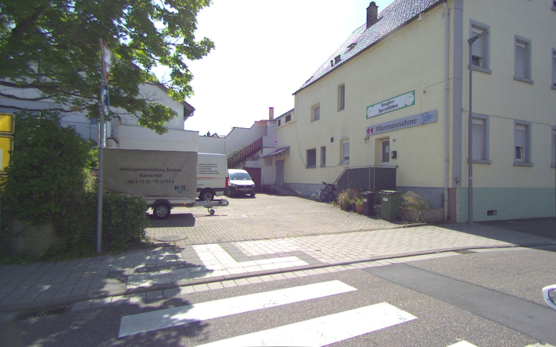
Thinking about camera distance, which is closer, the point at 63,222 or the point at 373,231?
the point at 63,222

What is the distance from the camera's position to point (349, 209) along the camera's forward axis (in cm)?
1252

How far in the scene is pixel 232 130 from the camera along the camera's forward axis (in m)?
25.6

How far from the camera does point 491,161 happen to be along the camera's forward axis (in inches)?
447

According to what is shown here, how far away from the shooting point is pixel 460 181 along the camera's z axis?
10.5 metres

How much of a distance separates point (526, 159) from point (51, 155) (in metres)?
16.1

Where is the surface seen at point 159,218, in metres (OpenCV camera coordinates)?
(-4.14, 1.41, 9.83)

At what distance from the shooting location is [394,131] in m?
12.6

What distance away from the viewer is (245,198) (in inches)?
683

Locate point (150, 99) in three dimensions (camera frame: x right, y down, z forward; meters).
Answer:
(-3.61, -2.03, 7.92)

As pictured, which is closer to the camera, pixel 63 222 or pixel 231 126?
pixel 63 222

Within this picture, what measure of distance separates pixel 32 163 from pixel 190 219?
210 inches

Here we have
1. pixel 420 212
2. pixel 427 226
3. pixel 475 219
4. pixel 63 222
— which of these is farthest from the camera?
pixel 475 219

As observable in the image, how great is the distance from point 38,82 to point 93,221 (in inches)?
126

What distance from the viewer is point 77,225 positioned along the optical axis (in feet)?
18.9

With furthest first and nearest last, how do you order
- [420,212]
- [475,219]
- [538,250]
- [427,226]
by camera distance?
[475,219], [420,212], [427,226], [538,250]

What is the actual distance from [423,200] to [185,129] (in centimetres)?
1720

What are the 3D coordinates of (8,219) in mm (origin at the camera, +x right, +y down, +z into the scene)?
(-4987, 775, 5227)

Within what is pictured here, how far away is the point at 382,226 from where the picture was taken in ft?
29.7

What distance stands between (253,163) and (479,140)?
17371 mm

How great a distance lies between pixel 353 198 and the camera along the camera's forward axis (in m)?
12.7

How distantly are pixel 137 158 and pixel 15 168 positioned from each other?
475 centimetres
